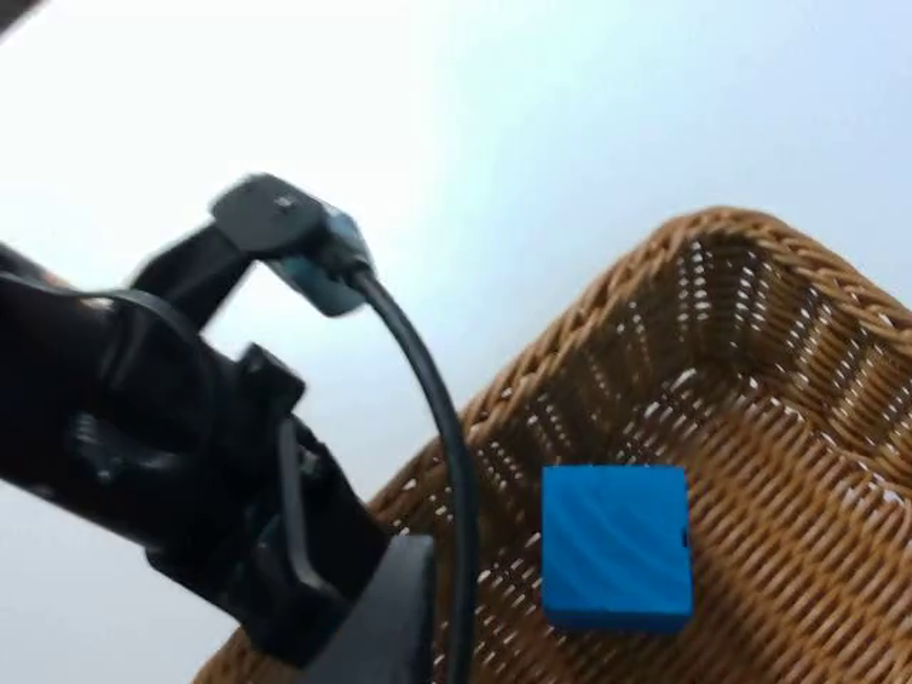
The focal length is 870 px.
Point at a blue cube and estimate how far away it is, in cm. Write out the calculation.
Pixel: (616, 555)
Endpoints: (542, 549), (688, 549)
Size in the image = 688 - 542 = 146 px
Physical size ≈ 5.1 cm
Distance = focal length × physical size / size in the image = 870 × 5.1 / 146 = 30.4 cm
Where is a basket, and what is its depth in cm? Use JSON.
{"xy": [733, 355], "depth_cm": 38.1}
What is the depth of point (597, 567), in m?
0.308
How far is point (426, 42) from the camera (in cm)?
52.5
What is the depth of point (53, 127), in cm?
53.5
